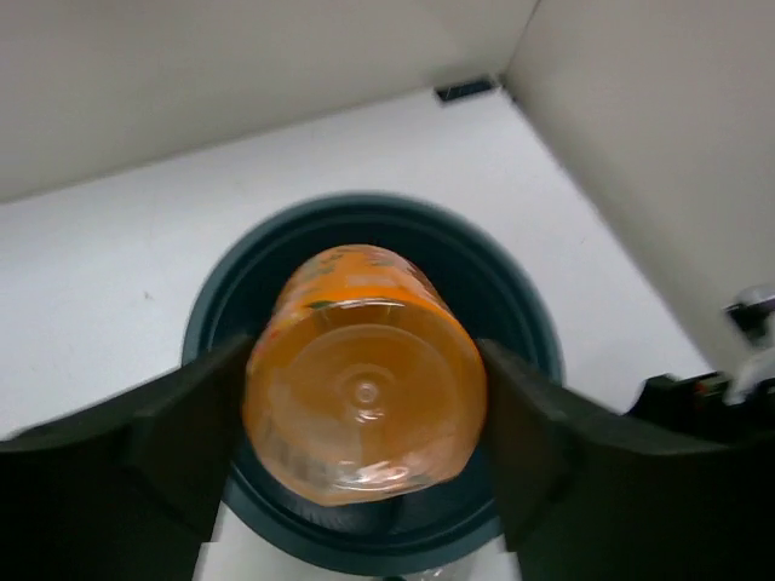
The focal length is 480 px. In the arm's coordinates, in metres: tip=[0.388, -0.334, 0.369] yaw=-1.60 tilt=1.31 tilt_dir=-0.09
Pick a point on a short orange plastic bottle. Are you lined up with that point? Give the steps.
Short orange plastic bottle: pixel (365, 369)
Where the gripper would land if lowered vertically: (361, 348)
Gap right in the picture: about -0.003 m
Gap up in the picture: about -0.014 m
Picture right, in the arm's axes = (cos(yaw), sin(yaw)) = (cos(-1.60), sin(-1.60)) = (-0.029, -1.000)
Picture up, in the arm's axes = (-sin(yaw), cos(yaw)) = (1.000, -0.029)
Move = gap right * picture right + gap up * picture up = -0.003 * (-0.029, -1.000) + (-0.014) * (1.000, -0.029) = (-0.014, 0.003) m
New position = tip + move = (0.388, -0.334) + (-0.014, 0.003) = (0.374, -0.331) m
Length of the move = sqrt((-0.014)^2 + 0.003^2) = 0.014 m
Lined up (within 0.02 m)? 0.014 < 0.02, so yes
